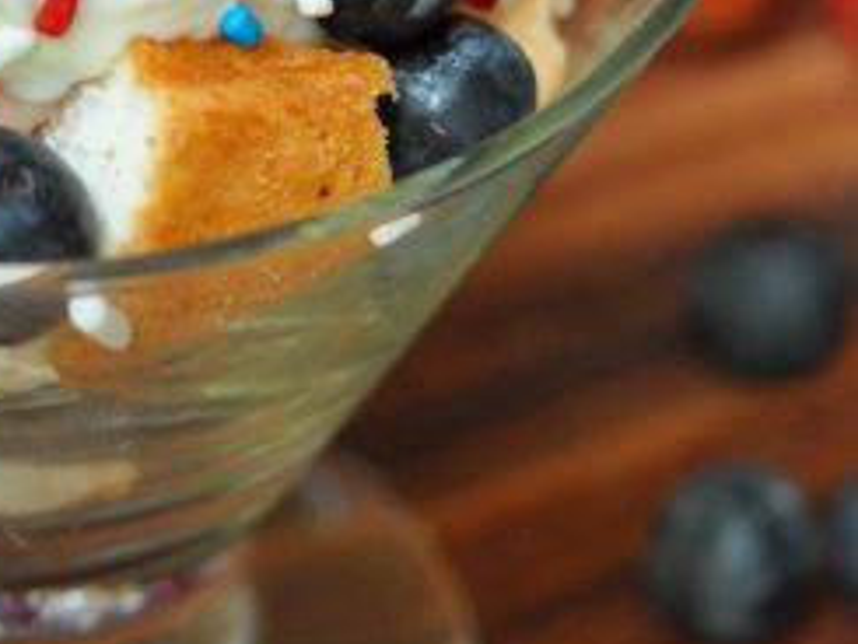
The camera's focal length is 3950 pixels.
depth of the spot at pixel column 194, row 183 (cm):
27.7
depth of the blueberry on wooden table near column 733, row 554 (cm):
34.8
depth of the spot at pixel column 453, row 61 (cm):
29.5
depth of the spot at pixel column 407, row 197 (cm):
27.4
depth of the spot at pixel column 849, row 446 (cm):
37.3
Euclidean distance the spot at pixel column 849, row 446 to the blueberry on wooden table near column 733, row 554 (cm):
2.9
